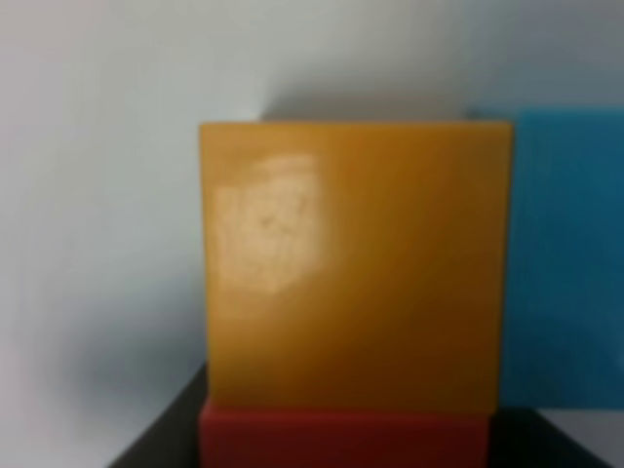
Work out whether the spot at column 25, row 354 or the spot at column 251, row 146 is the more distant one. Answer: spot at column 25, row 354
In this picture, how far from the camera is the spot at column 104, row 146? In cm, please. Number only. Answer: 11.7
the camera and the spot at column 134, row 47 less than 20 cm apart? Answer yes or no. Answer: Yes.
